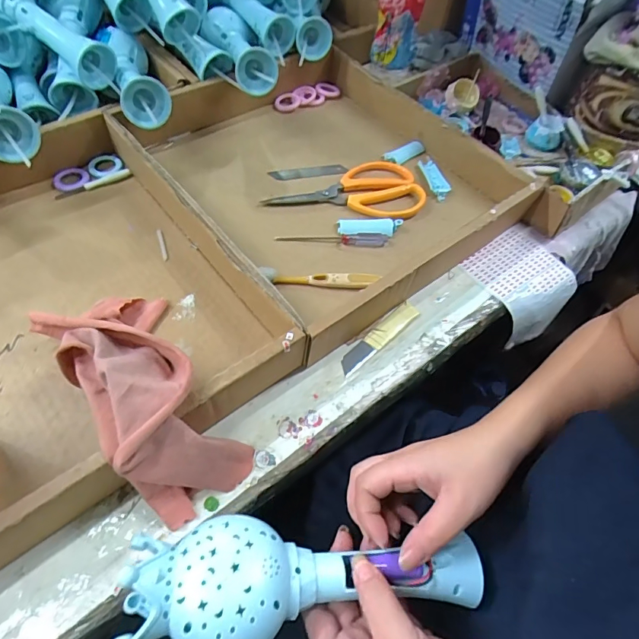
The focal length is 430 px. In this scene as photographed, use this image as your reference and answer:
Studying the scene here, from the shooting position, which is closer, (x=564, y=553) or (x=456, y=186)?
(x=564, y=553)

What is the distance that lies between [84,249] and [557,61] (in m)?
0.65

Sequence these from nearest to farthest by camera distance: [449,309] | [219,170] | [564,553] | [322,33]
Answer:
[564,553] < [449,309] < [219,170] < [322,33]

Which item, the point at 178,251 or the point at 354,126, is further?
the point at 354,126

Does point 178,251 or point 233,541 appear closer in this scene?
point 233,541

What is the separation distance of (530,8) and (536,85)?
0.10m

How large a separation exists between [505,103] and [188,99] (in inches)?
19.06

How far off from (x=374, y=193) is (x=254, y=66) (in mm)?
207

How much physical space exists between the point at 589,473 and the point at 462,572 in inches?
4.38

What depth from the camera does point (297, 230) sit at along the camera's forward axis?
1.558 ft

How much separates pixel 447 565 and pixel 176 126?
1.853 ft

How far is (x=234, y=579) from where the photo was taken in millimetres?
253

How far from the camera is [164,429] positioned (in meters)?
0.28

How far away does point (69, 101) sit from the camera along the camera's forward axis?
0.50 meters

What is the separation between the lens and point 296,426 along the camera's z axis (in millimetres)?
363

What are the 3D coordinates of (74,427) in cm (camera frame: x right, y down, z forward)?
(-19.4, 8.5, 33.9)

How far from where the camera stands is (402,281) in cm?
39.3

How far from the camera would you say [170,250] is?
445 mm

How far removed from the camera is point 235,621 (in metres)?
0.24

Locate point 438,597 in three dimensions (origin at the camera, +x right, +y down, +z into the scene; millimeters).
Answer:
(83, 193, 299)

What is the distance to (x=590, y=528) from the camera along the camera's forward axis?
0.23 metres

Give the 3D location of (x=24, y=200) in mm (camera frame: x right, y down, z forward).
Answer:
(-323, -131, 471)

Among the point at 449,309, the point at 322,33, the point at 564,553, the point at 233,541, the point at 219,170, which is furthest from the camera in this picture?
the point at 322,33
